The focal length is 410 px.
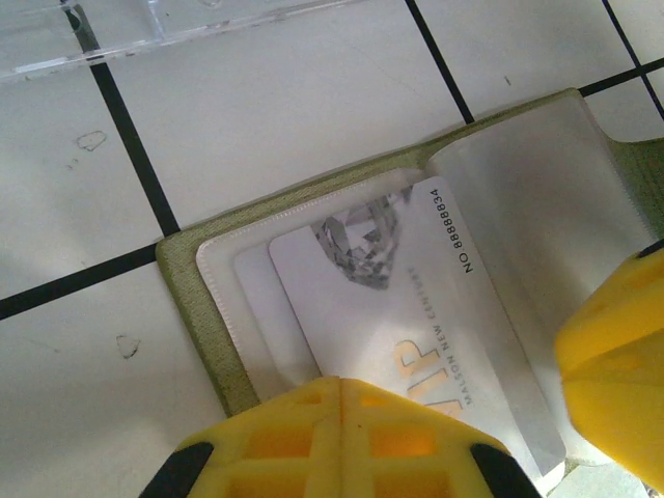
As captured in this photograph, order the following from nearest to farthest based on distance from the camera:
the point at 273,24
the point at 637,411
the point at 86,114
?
1. the point at 637,411
2. the point at 86,114
3. the point at 273,24

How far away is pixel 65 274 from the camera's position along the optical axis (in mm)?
88

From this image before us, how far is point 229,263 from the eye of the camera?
9.9cm

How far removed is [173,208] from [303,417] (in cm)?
5.8

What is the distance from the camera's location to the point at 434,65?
13.5 cm

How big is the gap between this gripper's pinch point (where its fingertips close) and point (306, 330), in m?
0.017

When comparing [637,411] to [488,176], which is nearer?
[637,411]

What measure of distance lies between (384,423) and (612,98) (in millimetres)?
166

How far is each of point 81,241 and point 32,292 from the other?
0.014m

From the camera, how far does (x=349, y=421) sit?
7.1 centimetres

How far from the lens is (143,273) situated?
0.306 feet

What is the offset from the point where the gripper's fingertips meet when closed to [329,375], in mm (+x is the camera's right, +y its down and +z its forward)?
(-2, -6, 1)

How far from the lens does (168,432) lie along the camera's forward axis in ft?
0.290

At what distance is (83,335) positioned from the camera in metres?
0.087

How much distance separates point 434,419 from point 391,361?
2.8cm

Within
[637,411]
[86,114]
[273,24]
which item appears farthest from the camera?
[273,24]

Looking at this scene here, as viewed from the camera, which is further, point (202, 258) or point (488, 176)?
point (488, 176)

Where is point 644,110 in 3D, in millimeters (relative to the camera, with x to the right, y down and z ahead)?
(130, -58, 168)

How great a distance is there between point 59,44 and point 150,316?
0.068m

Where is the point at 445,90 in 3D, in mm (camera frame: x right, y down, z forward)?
(38, -53, 134)

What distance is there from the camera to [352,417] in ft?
0.238

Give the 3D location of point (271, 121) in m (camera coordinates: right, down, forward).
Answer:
(-0.016, -0.035, 0.111)

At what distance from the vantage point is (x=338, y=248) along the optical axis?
10.3cm

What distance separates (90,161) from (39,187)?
1.2cm

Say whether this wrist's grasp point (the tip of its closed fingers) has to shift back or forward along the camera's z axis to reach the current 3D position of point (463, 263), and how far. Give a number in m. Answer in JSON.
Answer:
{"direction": "forward", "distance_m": 0.019}

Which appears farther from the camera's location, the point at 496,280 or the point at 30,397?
the point at 496,280

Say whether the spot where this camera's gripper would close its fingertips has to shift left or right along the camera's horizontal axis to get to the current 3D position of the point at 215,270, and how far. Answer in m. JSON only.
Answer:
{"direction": "left", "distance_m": 0.029}
